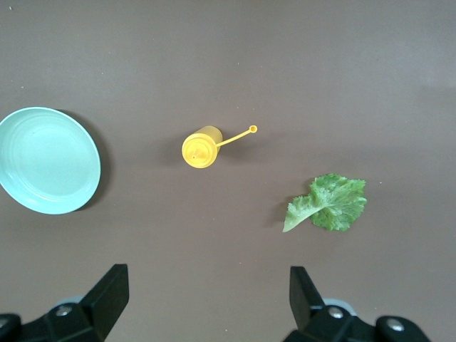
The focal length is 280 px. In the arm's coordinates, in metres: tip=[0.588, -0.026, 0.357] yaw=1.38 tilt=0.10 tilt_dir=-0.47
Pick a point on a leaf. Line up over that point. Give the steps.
Leaf: pixel (335, 203)
Going straight down, the gripper lands at: (227, 163)
Offset right in the picture ≈ 0.200 m
Offset up in the picture ≈ -0.073 m
Picture right, in the arm's axes = (cos(yaw), sin(yaw)) = (cos(1.38), sin(1.38)) = (0.190, 0.982)
Picture up, in the arm's axes = (-sin(yaw), cos(yaw)) = (-0.982, 0.190)
Move = offset right * picture right + offset up * picture up = 0.200 * (0.190, 0.982) + (-0.073) * (-0.982, 0.190) = (0.110, 0.183) m
Target = tip + move = (0.588, -0.026) + (0.110, 0.183) = (0.698, 0.157) m
Distance to move = sqrt(0.110^2 + 0.183^2) = 0.214 m
Lined up before moving (within 0.02 m)? 0.214 >= 0.02, so no
